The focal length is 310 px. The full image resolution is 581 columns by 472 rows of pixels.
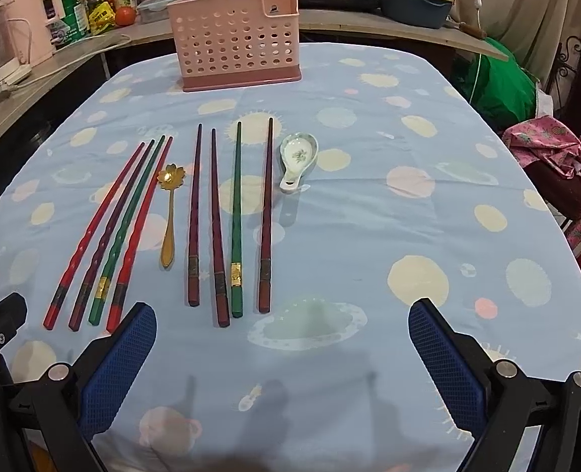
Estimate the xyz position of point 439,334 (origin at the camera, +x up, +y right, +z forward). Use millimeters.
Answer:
(-33, 49, 90)

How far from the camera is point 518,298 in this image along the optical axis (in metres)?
0.196

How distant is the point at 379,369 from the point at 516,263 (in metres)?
0.155

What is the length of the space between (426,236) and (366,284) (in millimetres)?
70

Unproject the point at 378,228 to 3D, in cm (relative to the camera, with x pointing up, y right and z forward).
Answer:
(0.6, 7.1, 24.5)

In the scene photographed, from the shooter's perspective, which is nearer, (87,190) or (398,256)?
(398,256)

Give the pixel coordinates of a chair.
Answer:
(557, 191)

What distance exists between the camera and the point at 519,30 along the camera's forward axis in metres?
0.835

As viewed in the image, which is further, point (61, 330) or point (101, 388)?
point (61, 330)

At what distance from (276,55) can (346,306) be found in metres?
0.371

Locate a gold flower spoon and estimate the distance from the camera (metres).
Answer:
[168,212], 0.264 metres

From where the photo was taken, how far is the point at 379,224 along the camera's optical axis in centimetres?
24.8

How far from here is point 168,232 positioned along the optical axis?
24.7 centimetres

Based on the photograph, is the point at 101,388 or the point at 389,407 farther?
the point at 389,407

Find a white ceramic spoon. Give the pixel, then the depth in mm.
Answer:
(296, 160), 301 mm

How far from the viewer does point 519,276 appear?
0.683 feet

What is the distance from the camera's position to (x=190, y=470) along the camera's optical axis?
0.134m

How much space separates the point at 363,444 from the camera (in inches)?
5.72

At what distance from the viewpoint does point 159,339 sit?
0.188 metres

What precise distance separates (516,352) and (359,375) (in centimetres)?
12.0

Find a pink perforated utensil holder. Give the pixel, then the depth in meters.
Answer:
(239, 38), 0.372 meters
